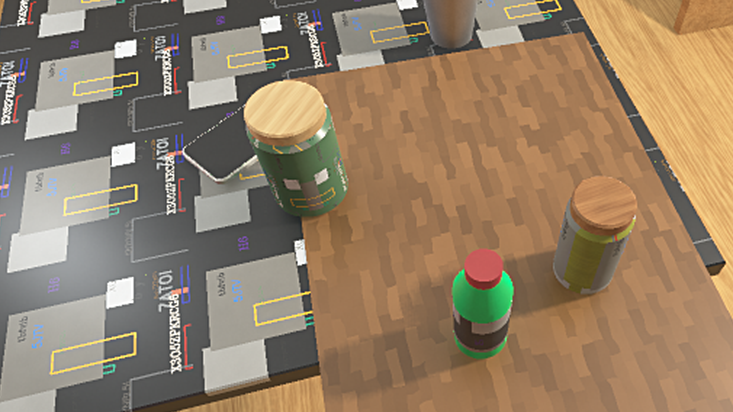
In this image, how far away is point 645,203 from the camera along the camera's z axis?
24.73 inches

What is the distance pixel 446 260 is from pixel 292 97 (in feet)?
0.706

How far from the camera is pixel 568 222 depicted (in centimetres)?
51.3

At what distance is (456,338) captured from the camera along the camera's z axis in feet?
1.812

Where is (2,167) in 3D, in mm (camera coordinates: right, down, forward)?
(-403, -39, 778)

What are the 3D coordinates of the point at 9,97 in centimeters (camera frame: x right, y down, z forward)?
(-42.7, -12.8, 84.8)

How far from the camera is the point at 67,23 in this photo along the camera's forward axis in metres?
0.926

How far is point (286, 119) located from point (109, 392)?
295mm

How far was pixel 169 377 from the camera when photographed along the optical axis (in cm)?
58.9

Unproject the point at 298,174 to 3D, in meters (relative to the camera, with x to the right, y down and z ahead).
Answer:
(-0.062, -0.029, 0.614)

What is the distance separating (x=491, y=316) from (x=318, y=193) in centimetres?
24.0

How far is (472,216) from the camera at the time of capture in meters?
0.648

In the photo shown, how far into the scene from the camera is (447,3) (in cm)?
75.0

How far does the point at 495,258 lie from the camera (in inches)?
18.36

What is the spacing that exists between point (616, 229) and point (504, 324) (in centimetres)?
12.4

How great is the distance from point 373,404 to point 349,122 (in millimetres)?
348

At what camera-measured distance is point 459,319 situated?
20.03 inches

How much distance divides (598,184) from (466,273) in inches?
5.84
